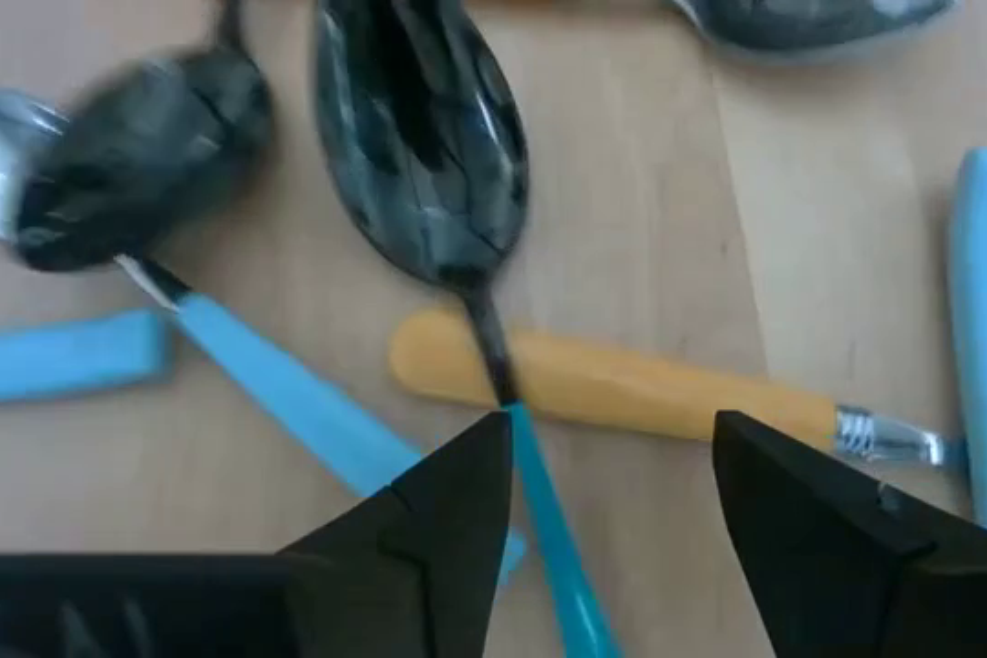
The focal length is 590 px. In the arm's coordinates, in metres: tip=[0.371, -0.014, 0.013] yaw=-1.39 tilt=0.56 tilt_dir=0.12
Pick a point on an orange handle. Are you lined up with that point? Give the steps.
Orange handle: pixel (627, 388)
Going straight down, the gripper lands at: (601, 434)
Gap right in the image: about 0.005 m
Gap up in the image: about 0.010 m
Image right, in the arm's axes = (cos(yaw), sin(yaw)) = (cos(-1.39), sin(-1.39)) = (0.180, -0.984)
Image up, in the arm's axes = (-sin(yaw), cos(yaw)) = (0.984, 0.180)
Move = gap right * image right + gap up * image up = 0.005 * (0.180, -0.984) + 0.010 * (0.984, 0.180) = (0.011, -0.003) m
Goal = tip + move = (0.371, -0.014) + (0.011, -0.003) = (0.382, -0.017) m
Length of the move = sqrt(0.011^2 + (-0.003)^2) = 0.011 m
Lined up (within 0.02 m)? 0.011 < 0.02, so yes
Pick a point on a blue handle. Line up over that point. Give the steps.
Blue handle: pixel (551, 518)
Going straight down, the gripper lands at: (601, 434)
Gap right in the image: about -0.011 m
Gap up in the image: about -0.016 m
Image right, in the arm's axes = (cos(yaw), sin(yaw)) = (cos(-1.39), sin(-1.39)) = (0.180, -0.984)
Image up, in the arm's axes = (-sin(yaw), cos(yaw)) = (0.984, 0.180)
Move = gap right * image right + gap up * image up = -0.011 * (0.180, -0.984) + (-0.016) * (0.984, 0.180) = (-0.018, 0.008) m
Goal = tip + move = (0.371, -0.014) + (-0.018, 0.008) = (0.353, -0.006) m
Length of the move = sqrt((-0.018)^2 + 0.008^2) = 0.01970 m
Lined up before the move (within 0.02 m)? 0.01970 < 0.02, so yes
